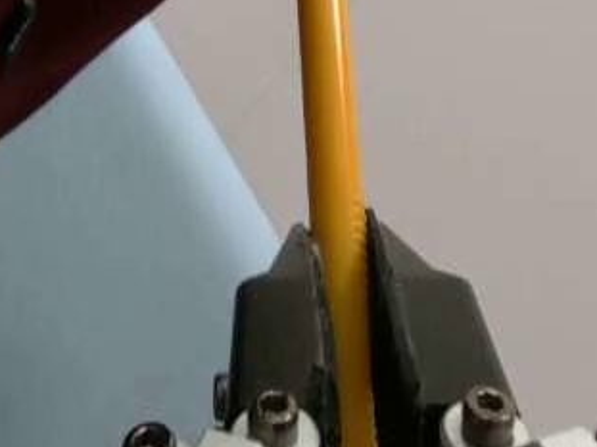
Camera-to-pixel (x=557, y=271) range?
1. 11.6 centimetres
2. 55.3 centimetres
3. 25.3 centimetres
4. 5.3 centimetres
2.
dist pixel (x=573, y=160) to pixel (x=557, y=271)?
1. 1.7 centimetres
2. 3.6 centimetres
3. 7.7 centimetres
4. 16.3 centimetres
3.
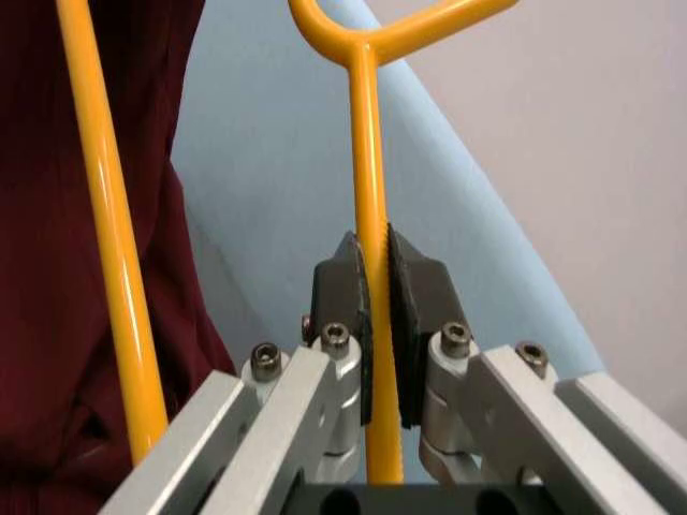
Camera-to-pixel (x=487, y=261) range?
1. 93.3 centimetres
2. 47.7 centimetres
2.
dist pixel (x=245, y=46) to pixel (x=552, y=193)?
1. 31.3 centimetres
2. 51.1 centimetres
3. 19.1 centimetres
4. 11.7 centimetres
2.
